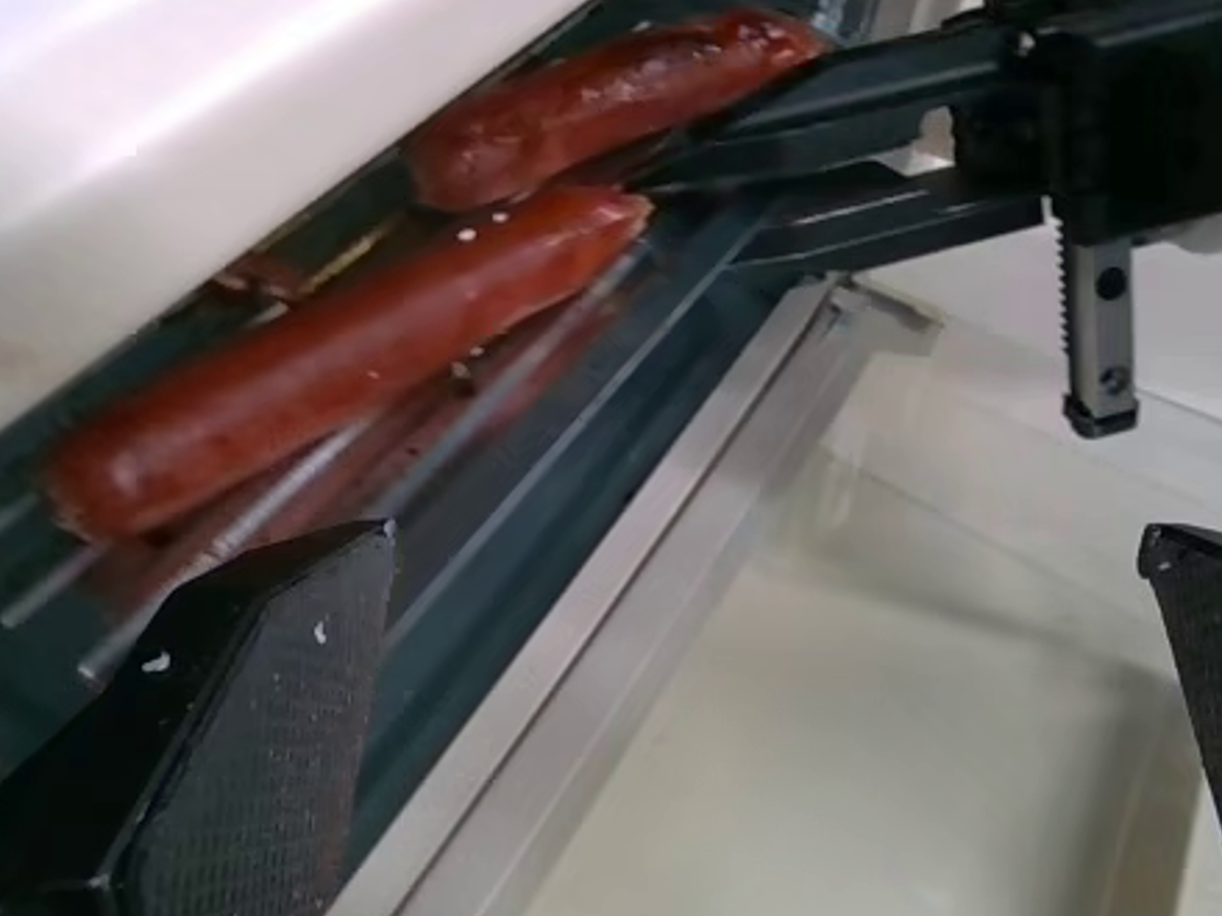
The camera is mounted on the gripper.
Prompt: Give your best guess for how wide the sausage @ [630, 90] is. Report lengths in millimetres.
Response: 18

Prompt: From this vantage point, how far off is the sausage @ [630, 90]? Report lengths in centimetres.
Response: 18.8

